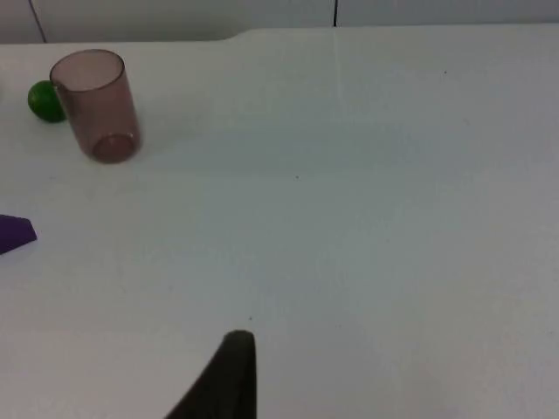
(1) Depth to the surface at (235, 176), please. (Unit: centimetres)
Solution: ~55.1 cm
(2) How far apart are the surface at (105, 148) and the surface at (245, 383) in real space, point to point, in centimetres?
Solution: ~49.3 cm
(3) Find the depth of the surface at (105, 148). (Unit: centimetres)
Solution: ~54.5 cm
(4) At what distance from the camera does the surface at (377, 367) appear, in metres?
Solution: ~0.415 m
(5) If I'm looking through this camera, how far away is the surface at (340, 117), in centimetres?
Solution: ~61.1 cm
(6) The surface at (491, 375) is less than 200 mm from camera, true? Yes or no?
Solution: no
